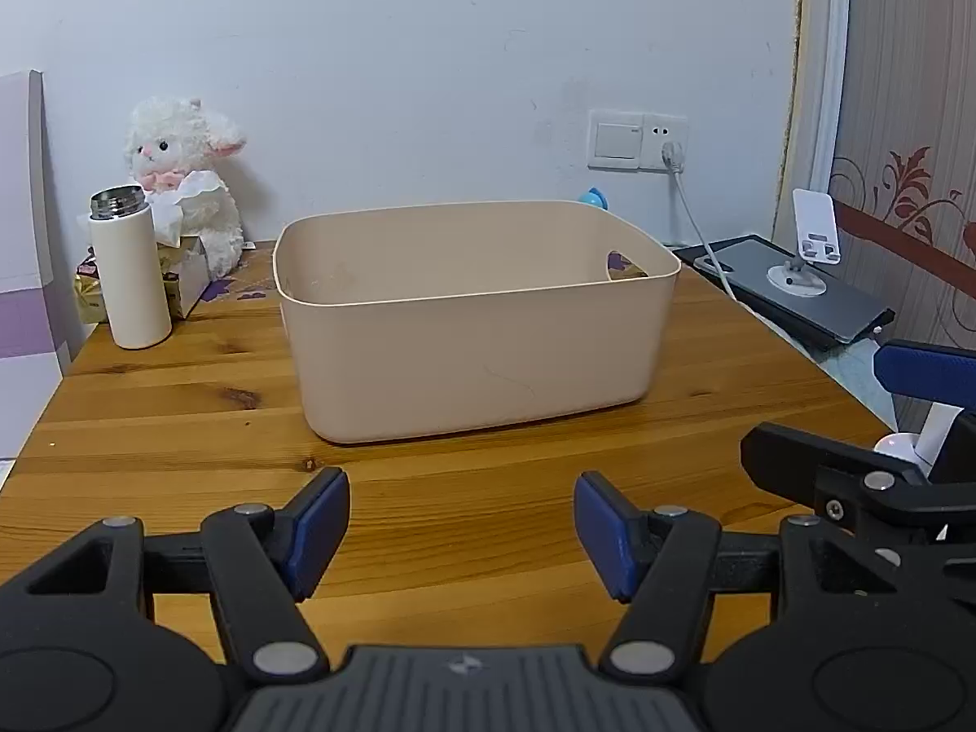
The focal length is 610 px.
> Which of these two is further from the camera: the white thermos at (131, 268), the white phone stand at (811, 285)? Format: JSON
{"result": "white phone stand"}
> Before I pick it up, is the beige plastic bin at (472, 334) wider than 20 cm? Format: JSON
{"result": true}
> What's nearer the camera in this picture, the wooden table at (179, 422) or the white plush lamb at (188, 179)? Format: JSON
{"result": "wooden table"}
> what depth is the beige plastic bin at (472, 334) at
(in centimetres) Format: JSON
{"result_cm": 39.1}
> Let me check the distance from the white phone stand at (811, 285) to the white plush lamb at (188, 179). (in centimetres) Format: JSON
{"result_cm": 87.4}
